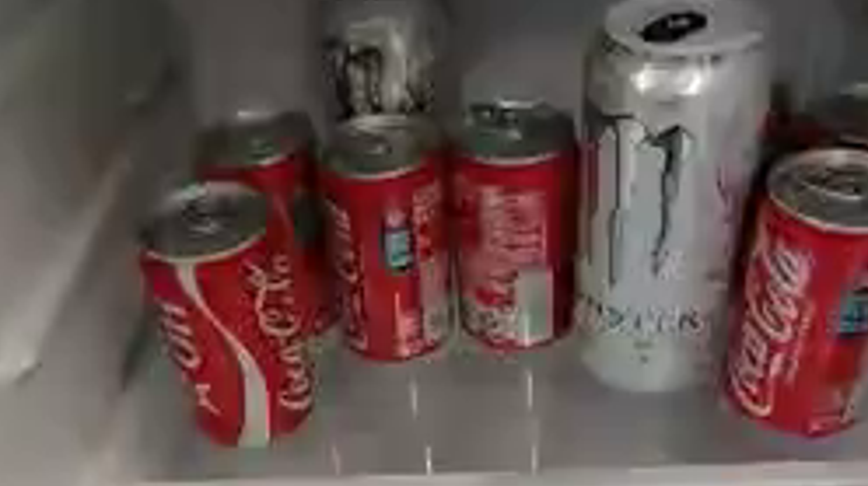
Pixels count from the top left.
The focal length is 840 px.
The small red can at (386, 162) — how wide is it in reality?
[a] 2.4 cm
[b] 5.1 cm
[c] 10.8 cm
[b]
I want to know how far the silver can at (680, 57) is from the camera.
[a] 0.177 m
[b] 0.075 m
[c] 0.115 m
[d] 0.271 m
[d]
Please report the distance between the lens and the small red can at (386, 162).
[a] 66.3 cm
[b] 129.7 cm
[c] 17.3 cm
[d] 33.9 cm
[d]
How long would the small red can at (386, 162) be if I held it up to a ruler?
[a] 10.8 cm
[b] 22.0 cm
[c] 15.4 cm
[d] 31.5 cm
[a]
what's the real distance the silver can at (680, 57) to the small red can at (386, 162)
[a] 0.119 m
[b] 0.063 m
[a]
